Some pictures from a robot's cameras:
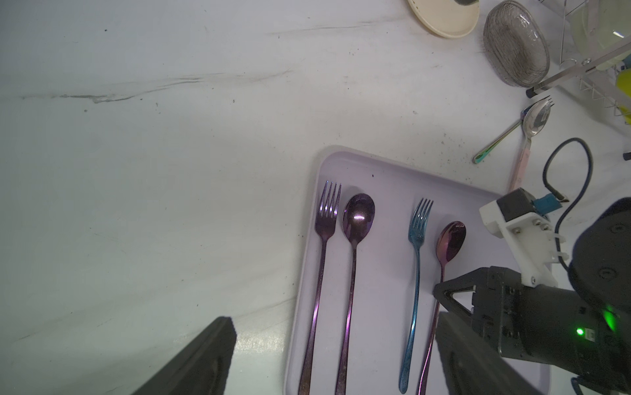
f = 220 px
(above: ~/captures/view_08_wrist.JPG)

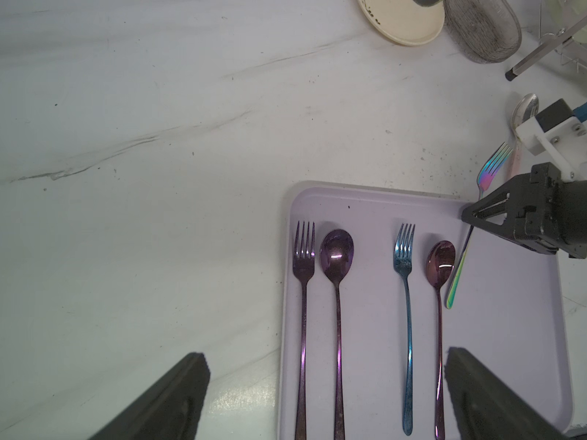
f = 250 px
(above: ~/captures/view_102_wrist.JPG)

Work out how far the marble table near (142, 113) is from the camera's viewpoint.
Approximately 268 millimetres.

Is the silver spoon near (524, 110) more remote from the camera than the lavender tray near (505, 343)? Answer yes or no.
Yes

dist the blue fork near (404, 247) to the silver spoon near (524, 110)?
Approximately 319 millimetres.

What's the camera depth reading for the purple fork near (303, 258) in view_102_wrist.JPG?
Looks like 260 millimetres.

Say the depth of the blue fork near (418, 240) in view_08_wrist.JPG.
Approximately 282 millimetres.

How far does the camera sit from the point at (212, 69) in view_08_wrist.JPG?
The depth is 241 millimetres.

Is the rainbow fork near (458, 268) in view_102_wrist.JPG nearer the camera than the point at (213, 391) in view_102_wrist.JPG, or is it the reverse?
The point at (213, 391) in view_102_wrist.JPG is closer.

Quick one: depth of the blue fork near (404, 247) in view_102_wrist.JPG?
Depth: 290 millimetres.

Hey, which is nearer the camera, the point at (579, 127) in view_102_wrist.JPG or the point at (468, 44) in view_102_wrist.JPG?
It looks like the point at (579, 127) in view_102_wrist.JPG is nearer.

